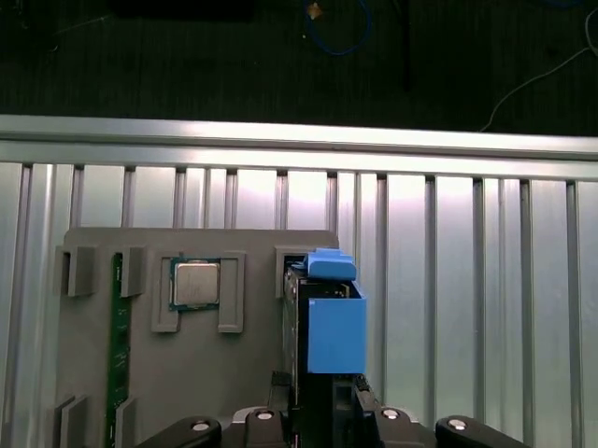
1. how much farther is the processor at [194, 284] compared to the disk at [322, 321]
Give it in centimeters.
The processor at [194, 284] sits 13.9 cm further back.
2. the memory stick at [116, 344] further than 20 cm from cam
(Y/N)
Y.
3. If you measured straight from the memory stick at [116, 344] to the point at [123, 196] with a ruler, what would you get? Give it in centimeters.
About 10.9 cm.
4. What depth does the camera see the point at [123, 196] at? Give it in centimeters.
28.2 cm, roughly.
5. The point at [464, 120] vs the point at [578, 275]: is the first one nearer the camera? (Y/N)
N.
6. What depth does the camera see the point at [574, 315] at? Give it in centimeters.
Maybe 29.3 cm.
